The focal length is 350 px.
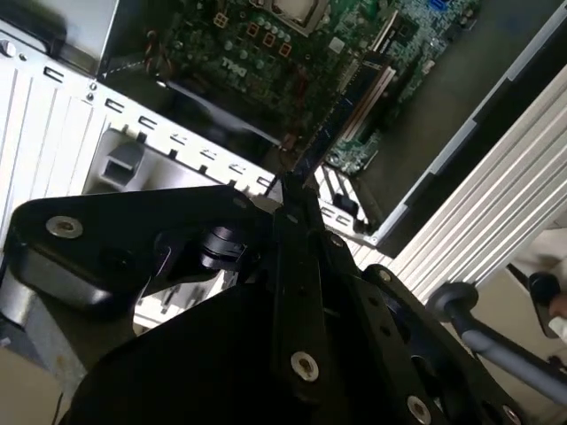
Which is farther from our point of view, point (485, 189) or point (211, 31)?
point (485, 189)

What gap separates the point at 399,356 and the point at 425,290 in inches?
20.20

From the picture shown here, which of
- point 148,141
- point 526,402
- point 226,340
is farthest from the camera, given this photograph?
point 526,402

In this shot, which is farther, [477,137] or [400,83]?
[400,83]

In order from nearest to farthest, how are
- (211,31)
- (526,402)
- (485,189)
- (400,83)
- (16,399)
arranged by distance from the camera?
(211,31), (400,83), (485,189), (16,399), (526,402)

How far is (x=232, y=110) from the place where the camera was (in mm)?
262

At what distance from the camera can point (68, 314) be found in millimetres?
65

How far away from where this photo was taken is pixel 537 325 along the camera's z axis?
1777 millimetres

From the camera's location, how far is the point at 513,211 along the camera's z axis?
0.475m

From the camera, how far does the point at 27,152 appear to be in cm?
41.3

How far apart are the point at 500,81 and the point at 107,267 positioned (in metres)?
0.263

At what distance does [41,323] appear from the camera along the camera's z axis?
0.065 meters

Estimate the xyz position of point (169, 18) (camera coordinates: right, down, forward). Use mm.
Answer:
(-109, -188, 337)

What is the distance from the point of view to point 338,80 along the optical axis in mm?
370

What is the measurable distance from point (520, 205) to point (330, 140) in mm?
439

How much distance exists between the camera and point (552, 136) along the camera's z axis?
0.421 metres

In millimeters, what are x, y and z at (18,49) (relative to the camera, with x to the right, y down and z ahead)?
(-158, -97, 207)

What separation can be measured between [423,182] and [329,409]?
23.2 centimetres

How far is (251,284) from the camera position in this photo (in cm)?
9.1

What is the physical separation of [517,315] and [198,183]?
1.907 meters

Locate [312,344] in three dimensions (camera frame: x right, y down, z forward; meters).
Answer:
(0.006, 0.026, 0.069)

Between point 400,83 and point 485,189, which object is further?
point 485,189

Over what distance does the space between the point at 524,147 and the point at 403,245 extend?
0.265 meters
